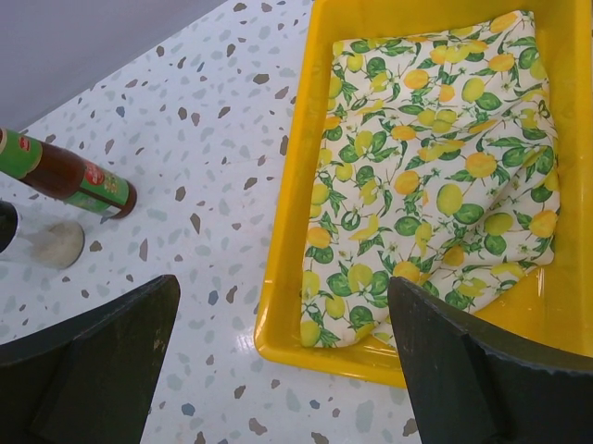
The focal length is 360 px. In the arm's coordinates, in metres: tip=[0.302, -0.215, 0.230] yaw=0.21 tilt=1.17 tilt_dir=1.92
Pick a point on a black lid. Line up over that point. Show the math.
Black lid: pixel (9, 217)
Where the gripper would land: (350, 312)
Gap right in the picture ≈ -0.341 m
Gap up in the picture ≈ 0.096 m
Picture right, in the arm's axes = (cos(yaw), sin(yaw)) = (cos(0.21), sin(0.21)) = (0.978, 0.208)
Picture up, in the arm's axes = (-sin(yaw), cos(yaw)) = (-0.208, 0.978)
Move = gap right × picture right + gap up × picture up = -0.341 × (0.978, 0.208) + 0.096 × (-0.208, 0.978) = (-0.353, 0.023) m
Goal = tip + move = (0.302, -0.215) + (-0.353, 0.023) = (-0.051, -0.192) m
Length of the move = √((-0.353)² + 0.023²) = 0.354 m
Lined up before moving (within 0.02 m)? 0.354 ≥ 0.02, so no
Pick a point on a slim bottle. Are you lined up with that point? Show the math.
Slim bottle: pixel (52, 170)
Where the gripper would land: (350, 312)
Gap right in the picture ≈ -0.273 m
Gap up in the picture ≈ 0.132 m
Picture right, in the arm's axes = (cos(yaw), sin(yaw)) = (cos(0.21), sin(0.21)) = (0.978, 0.208)
Picture up, in the arm's axes = (-sin(yaw), cos(yaw)) = (-0.208, 0.978)
Move = gap right × picture right + gap up × picture up = -0.273 × (0.978, 0.208) + 0.132 × (-0.208, 0.978) = (-0.294, 0.072) m
Goal = tip + move = (0.302, -0.215) + (-0.294, 0.072) = (0.008, -0.143) m
Length of the move = √((-0.294)² + 0.072²) = 0.303 m
Lined up (within 0.02 m)? 0.303 ≥ 0.02, so no
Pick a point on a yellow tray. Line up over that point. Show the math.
Yellow tray: pixel (547, 309)
Where the gripper would land: (350, 312)
Gap right in the picture ≈ 0.159 m
Gap up in the picture ≈ 0.002 m
Picture right, in the arm's axes = (cos(yaw), sin(yaw)) = (cos(0.21), sin(0.21)) = (0.978, 0.208)
Picture up, in the arm's axes = (-sin(yaw), cos(yaw)) = (-0.208, 0.978)
Move = gap right × picture right + gap up × picture up = 0.159 × (0.978, 0.208) + 0.002 × (-0.208, 0.978) = (0.155, 0.035) m
Goal = tip + move = (0.302, -0.215) + (0.155, 0.035) = (0.457, -0.180) m
Length of the move = √(0.155² + 0.035²) = 0.159 m
Lined up before moving (within 0.02 m)? 0.159 ≥ 0.02, so no
